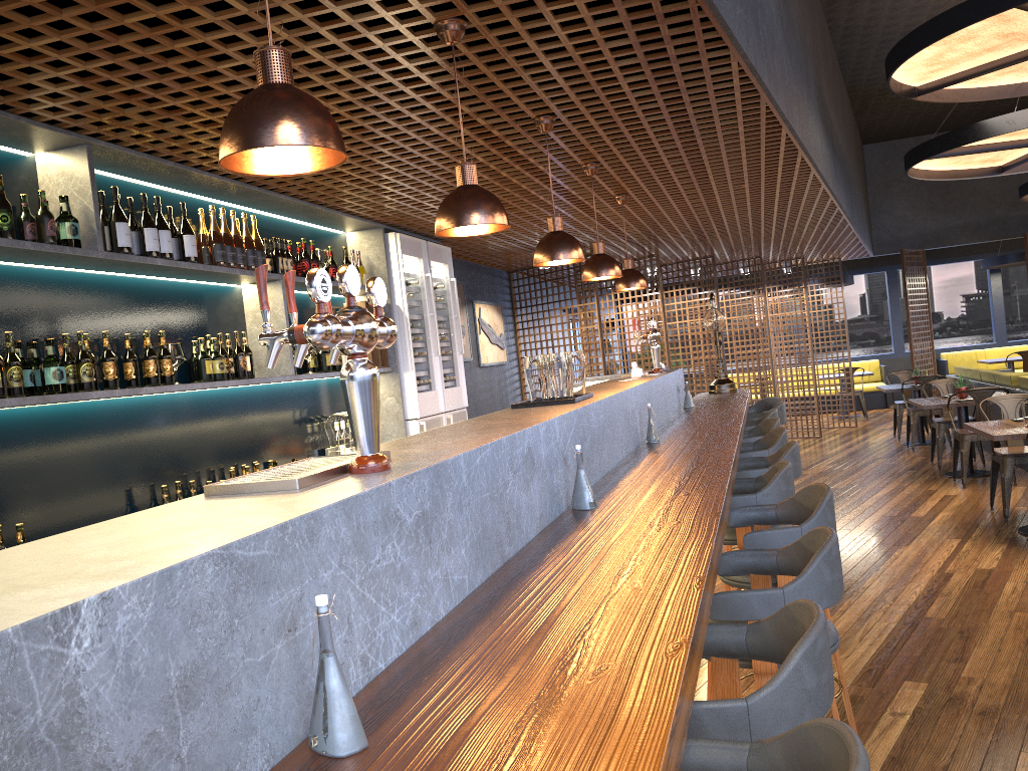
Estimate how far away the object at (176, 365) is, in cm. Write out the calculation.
Edges: (174, 343), (182, 383)
True span ≈ 20.2 cm
Span in the image = sqrt((182 - 174)^2 + (383 - 343)^2) = 41 px
Focal length ≈ 890 px
Depth = focal length * true span / span in the image = 890 * 20.2 / 41 = 438.5 cm
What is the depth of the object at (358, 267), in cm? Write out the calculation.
Edges: (353, 250), (363, 285)
True span ≈ 25.8 cm
Span in the image = sqrt((363 - 353)^2 + (285 - 250)^2) = 36 px
Depth = focal length * true span / span in the image = 890 * 25.8 / 36 = 637.8 cm
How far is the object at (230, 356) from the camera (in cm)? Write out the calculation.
Edges: (228, 333), (231, 379)
True span ≈ 25.0 cm
Span in the image = sqrt((231 - 228)^2 + (379 - 333)^2) = 46 px
Depth = focal length * true span / span in the image = 890 * 25.0 / 46 = 483.7 cm
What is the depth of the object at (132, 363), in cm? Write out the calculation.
Edges: (127, 332), (132, 387)
True span ≈ 25.1 cm
Span in the image = sqrt((132 - 127)^2 + (387 - 332)^2) = 55 px
Depth = focal length * true span / span in the image = 890 * 25.1 / 55 = 406.2 cm
